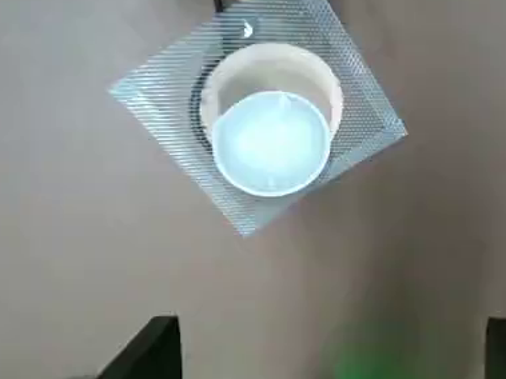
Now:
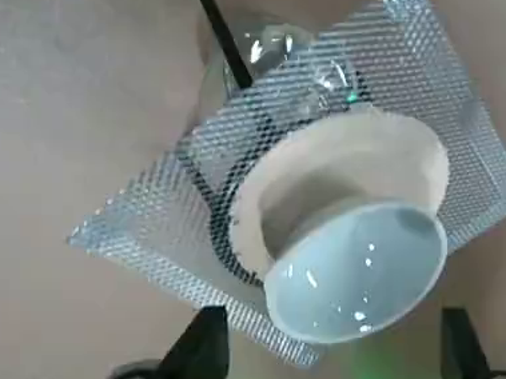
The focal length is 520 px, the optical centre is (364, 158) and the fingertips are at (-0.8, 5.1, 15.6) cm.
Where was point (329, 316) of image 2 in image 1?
[251, 173]
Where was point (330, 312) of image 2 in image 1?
[252, 170]
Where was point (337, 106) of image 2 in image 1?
[266, 37]
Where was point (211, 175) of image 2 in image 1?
[193, 68]
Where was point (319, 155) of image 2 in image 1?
[256, 67]
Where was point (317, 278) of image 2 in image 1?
[243, 139]
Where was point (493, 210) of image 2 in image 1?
[379, 136]
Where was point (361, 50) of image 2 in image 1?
[278, 4]
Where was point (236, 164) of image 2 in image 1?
[207, 64]
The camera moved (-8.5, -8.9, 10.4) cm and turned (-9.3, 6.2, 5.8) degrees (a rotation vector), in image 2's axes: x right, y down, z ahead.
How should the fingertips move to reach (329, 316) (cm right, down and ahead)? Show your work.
In image 1: (251, 173)
Lens distortion: small
With the camera's turn undone = (251, 173) rotated by (9.3, -6.2, -5.8) degrees = (187, 102)
Disparity in y = 102 - 316 = -214 px
Pixels from centre = 102 - 158 = -56 px
Depth = (focal length · move down - pixels from centre · move ahead) / disparity = (520 · (-8.9) - (-56) · 10.4) / (-214) = (-4628 - (-582.4)) / (-214) = -4045.6 / (-214) = 18.9 cm
Right of the camera = (x - centre x) · depth / focal length = (329 - 364) · 18.9 / 520 = -1.3 cm
Down from the camera = (y - centre y) · depth / focal length = (316 - 158) · 18.9 / 520 = 5.7 cm
Offset = (right, down, depth) - fingertips = (-1.3, 5.7, 18.9) - (-0.8, 5.1, 15.6) = (-0.5, 0.6, 3.3) cm
If I closed now, would that point be between the fingertips? no
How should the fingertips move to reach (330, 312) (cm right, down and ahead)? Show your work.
In image 1: (252, 170)
Lens distortion: small
With the camera's turn undone = (252, 170) rotated by (9.3, -6.2, -5.8) degrees = (188, 99)
Disparity in y = 99 - 312 = -213 px
Pixels from centre = 99 - 158 = -59 px
Depth = (focal length · move down - pixels from centre · move ahead) / disparity = (520 · (-8.9) - (-59) · 10.4) / (-213) = (-4628 - (-613.6)) / (-213) = -4014.4 / (-213) = 18.8 cm
Right of the camera = (x - centre x) · depth / focal length = (330 - 364) · 18.8 / 520 = -1.2 cm
Down from the camera = (y - centre y) · depth / focal length = (312 - 158) · 18.8 / 520 = 5.6 cm
Offset = (right, down, depth) - fingertips = (-1.2, 5.6, 18.8) - (-0.8, 5.1, 15.6) = (-0.4, 0.5, 3.2) cm
If I closed now, would that point be between the fingertips? no
